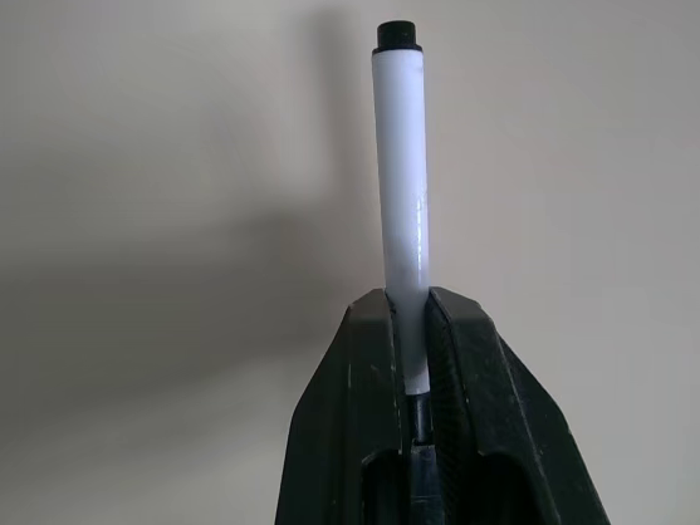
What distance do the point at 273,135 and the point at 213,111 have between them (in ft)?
0.043

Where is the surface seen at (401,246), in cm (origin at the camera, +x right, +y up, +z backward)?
(0.9, 0.3, -9.0)

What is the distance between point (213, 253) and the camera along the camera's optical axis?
0.103 meters

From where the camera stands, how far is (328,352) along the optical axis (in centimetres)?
7.7

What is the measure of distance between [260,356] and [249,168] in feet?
0.128

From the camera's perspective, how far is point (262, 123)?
10.5 cm

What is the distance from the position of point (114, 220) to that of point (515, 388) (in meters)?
0.080

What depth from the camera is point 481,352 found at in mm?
72

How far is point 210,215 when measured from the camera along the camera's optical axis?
0.103m

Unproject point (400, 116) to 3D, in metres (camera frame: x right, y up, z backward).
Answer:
(0.009, 0.025, -0.085)

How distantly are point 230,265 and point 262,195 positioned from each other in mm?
16

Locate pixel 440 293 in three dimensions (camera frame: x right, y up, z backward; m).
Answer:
(0.017, -0.006, -0.092)

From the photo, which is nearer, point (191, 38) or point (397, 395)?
point (397, 395)

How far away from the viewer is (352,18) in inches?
4.24

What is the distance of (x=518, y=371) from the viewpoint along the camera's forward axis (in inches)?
2.80

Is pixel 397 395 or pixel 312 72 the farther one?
pixel 312 72

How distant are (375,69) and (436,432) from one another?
61 millimetres

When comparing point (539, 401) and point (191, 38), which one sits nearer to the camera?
point (539, 401)

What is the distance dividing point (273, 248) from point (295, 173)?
0.055 ft

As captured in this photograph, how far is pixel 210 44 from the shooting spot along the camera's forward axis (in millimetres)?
101

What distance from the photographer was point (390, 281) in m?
0.093
